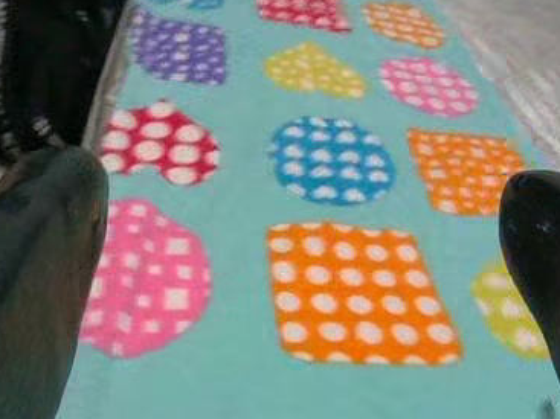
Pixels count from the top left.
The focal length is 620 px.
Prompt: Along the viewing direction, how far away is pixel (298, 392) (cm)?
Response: 43.2

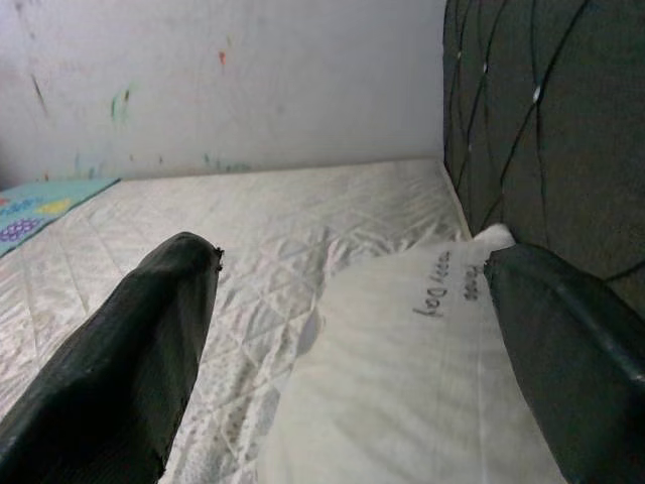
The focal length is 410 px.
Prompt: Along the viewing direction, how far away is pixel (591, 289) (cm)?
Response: 7.3

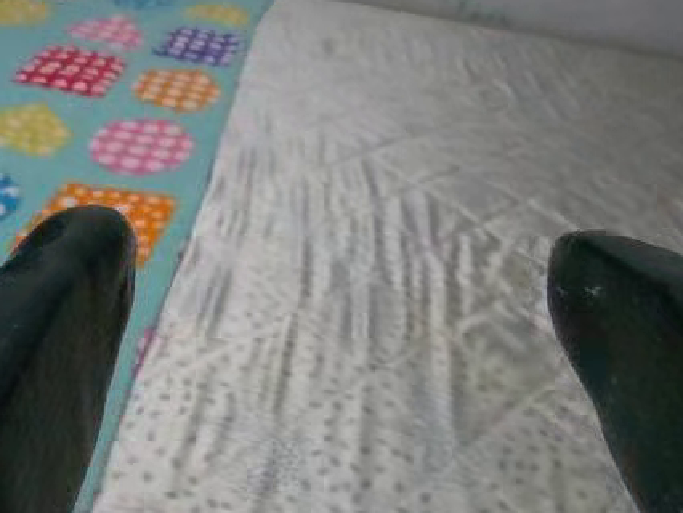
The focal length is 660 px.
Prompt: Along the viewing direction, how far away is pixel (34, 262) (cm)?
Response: 7.8

